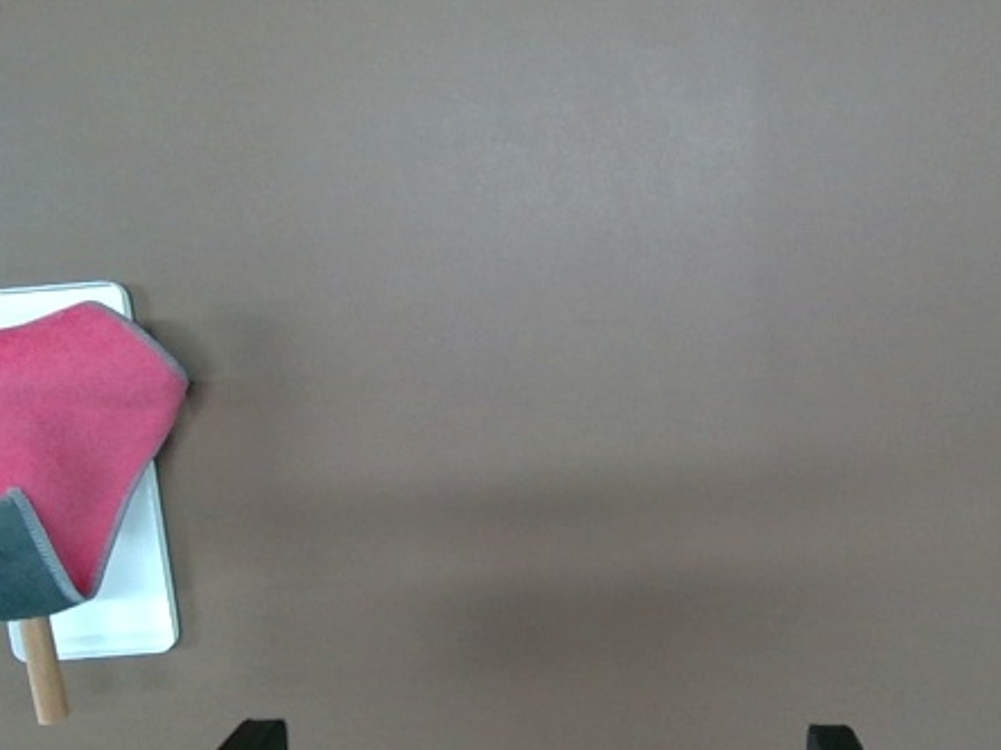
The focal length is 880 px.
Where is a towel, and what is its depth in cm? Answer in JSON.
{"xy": [21, 439], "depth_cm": 45.6}
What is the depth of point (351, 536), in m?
0.562
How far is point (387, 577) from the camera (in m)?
0.566
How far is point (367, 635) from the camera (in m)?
0.573
